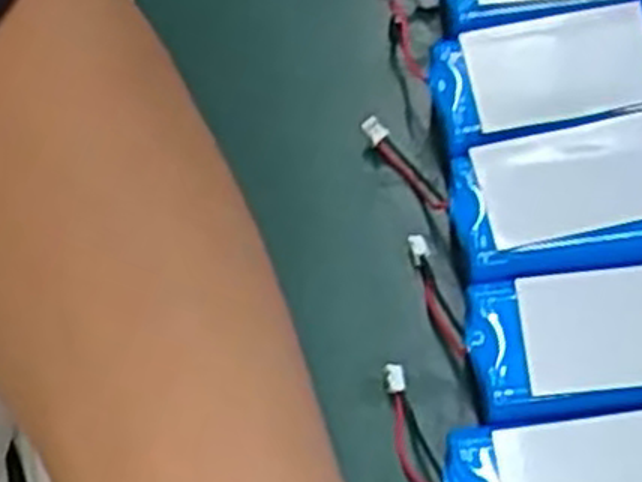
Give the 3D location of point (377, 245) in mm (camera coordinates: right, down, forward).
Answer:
(16, 1, 295)

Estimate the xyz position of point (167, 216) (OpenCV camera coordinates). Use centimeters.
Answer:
(-3.4, -0.5, 23.2)

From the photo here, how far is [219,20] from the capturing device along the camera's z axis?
35.5cm

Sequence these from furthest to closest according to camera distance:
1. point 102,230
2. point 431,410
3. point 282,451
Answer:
point 431,410
point 102,230
point 282,451

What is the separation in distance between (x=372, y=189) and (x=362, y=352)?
0.049 metres

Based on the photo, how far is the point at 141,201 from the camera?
0.233 metres

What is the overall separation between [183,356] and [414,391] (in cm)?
8.1

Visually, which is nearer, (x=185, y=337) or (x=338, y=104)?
(x=185, y=337)

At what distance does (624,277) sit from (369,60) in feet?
0.346

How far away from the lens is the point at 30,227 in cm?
23.4

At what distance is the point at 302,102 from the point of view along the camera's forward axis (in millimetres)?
326

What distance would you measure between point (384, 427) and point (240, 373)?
0.229 ft

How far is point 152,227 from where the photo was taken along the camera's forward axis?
230 mm

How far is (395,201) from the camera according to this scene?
0.297 m

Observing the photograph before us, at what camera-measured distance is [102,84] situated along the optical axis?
241 millimetres

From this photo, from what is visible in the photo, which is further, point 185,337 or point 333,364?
point 333,364

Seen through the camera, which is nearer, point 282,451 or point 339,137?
point 282,451

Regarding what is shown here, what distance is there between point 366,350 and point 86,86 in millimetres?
99

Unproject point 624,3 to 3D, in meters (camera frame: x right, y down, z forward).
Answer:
(0.083, -0.065, 0.291)

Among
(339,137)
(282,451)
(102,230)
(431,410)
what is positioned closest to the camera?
(282,451)

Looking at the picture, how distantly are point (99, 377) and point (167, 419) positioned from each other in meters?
0.019

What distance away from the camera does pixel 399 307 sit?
28.3cm

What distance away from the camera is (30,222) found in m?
0.234
